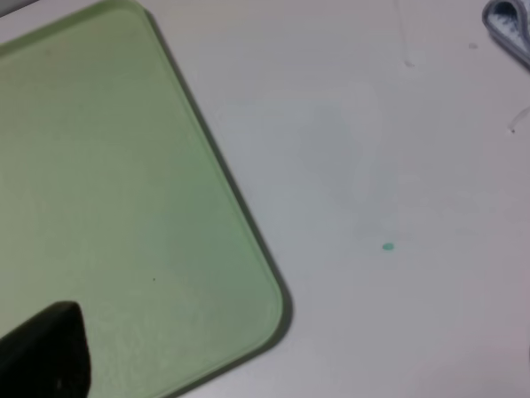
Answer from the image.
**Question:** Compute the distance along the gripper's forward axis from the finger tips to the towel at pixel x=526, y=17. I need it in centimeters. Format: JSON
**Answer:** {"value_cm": 35.0}

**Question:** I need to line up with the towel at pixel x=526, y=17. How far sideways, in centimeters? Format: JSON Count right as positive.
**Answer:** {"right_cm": 18.6}

